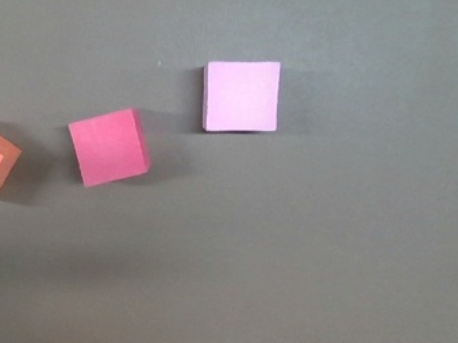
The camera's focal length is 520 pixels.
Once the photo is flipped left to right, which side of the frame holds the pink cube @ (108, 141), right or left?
right
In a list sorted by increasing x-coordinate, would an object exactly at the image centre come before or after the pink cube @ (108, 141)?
after
